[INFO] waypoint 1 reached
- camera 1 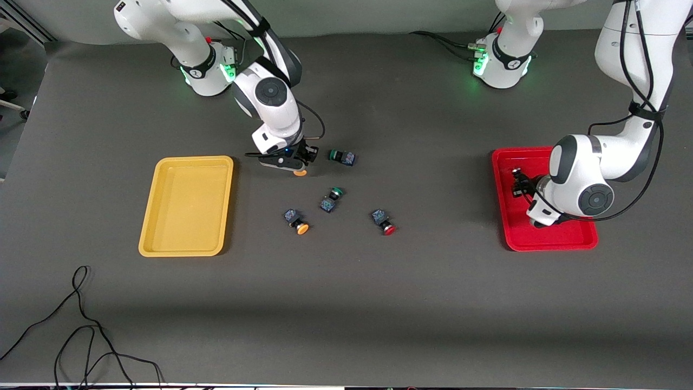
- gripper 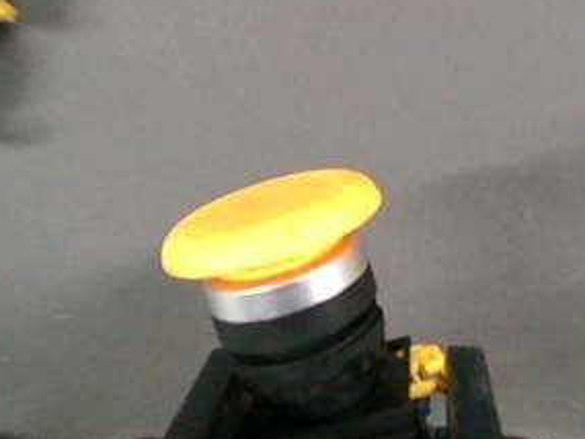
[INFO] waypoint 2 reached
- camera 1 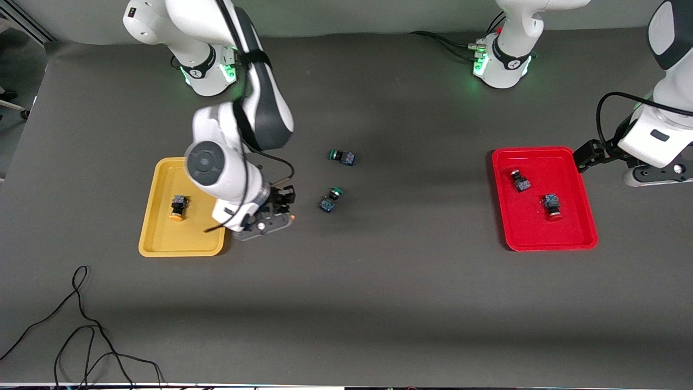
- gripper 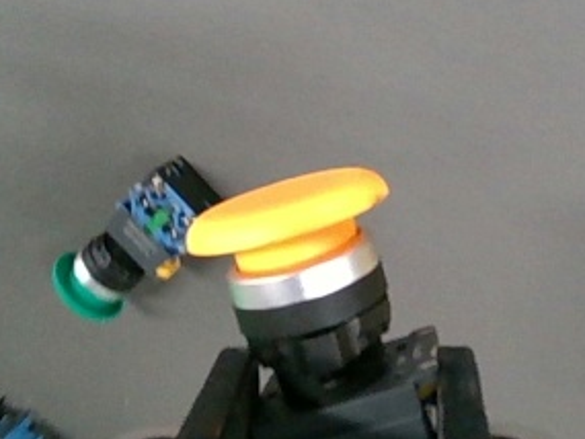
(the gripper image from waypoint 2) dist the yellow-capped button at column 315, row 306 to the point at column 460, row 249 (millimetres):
229
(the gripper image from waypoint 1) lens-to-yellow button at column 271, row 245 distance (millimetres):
135
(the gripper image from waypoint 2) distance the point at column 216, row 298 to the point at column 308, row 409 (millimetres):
254
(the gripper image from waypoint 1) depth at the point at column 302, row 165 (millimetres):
227
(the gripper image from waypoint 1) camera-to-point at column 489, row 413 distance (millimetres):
136
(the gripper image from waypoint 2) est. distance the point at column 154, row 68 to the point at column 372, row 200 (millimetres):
235
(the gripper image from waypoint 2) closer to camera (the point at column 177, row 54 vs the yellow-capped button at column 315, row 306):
yellow-capped button at column 315, row 306
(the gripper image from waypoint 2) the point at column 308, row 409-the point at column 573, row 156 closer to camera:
point at column 308, row 409
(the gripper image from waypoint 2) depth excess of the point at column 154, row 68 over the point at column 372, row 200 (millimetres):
211
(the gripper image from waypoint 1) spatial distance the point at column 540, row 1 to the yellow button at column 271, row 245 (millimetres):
120
